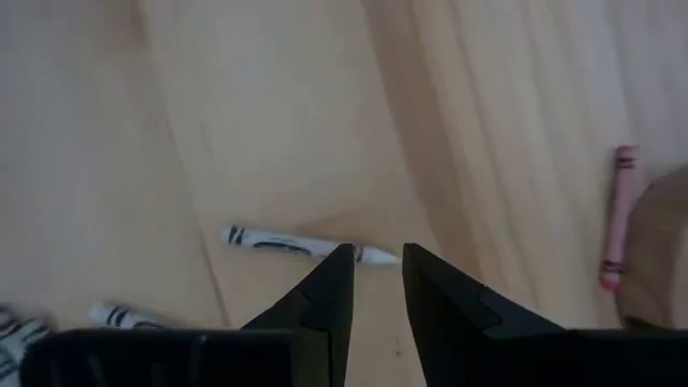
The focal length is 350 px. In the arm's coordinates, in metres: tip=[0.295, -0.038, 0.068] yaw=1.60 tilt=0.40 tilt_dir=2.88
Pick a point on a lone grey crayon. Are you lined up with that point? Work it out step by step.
Lone grey crayon: pixel (306, 246)
Spot straight below the gripper: (349, 233)
Offset right in the picture ≈ -0.023 m
Offset up in the picture ≈ -0.006 m
Picture right, in the arm's axes = (cos(yaw), sin(yaw)) = (cos(1.60), sin(1.60)) = (-0.029, 1.000)
Picture up, in the arm's axes = (-sin(yaw), cos(yaw)) = (-1.000, -0.029)
Move = offset right · picture right + offset up · picture up = -0.023 · (-0.029, 1.000) + (-0.006) · (-1.000, -0.029) = (0.007, -0.023) m
New position = tip + move = (0.295, -0.038) + (0.007, -0.023) = (0.302, -0.061) m
Distance to move = √(0.007² + (-0.023)²) = 0.024 m
Lined up (within 0.02 m)? 0.024 ≥ 0.02, so no
